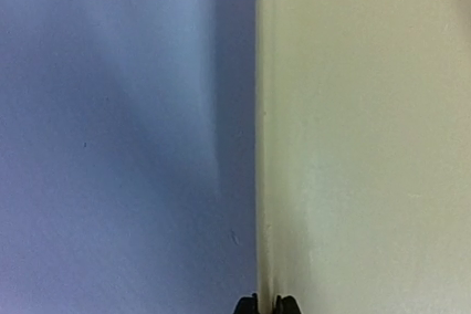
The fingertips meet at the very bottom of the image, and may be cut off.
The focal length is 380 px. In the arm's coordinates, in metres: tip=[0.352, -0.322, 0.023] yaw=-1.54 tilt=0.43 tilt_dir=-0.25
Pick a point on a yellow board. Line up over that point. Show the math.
Yellow board: pixel (447, 2)
Spot straight below the gripper: (265, 280)
Offset right in the image ~ 0.063 m
Offset up in the image ~ 0.090 m
Image right, in the arm's axes = (cos(yaw), sin(yaw)) = (cos(-1.54), sin(-1.54)) = (0.031, -1.000)
Image up, in the arm's axes = (-sin(yaw), cos(yaw)) = (1.000, 0.031)
Move = offset right * image right + offset up * image up = 0.063 * (0.031, -1.000) + 0.090 * (1.000, 0.031) = (0.092, -0.060) m
New position = tip + move = (0.352, -0.322) + (0.092, -0.060) = (0.444, -0.382) m
Length of the move = sqrt(0.092**2 + (-0.060)**2) = 0.110 m
Lined up to begin with (within 0.02 m)? 0.110 >= 0.02, so no
